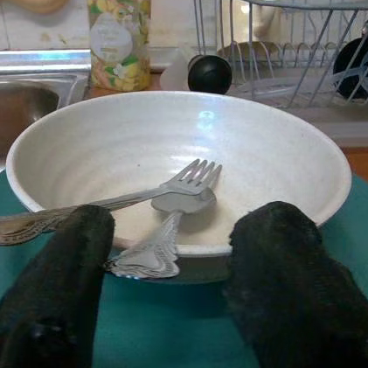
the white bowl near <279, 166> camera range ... 21.5 cm.
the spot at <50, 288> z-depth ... 6.3 cm.
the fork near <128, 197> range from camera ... 20.7 cm.
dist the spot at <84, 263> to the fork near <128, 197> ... 13.6 cm.
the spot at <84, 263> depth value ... 7.2 cm.
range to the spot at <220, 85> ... 37.7 cm.
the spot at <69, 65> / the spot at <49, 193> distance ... 42.4 cm.
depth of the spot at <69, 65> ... 54.0 cm.
